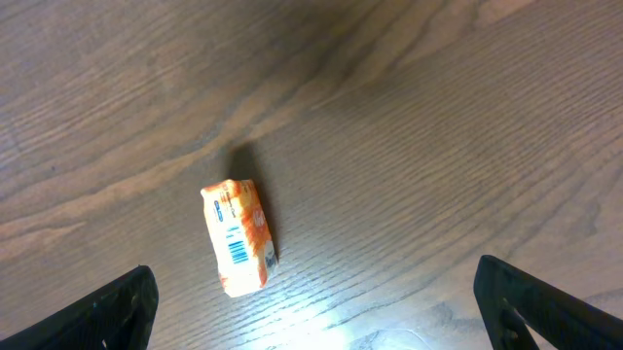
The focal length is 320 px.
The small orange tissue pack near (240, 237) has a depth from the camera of 20.5 cm.
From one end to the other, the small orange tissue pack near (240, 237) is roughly 7.5 cm.
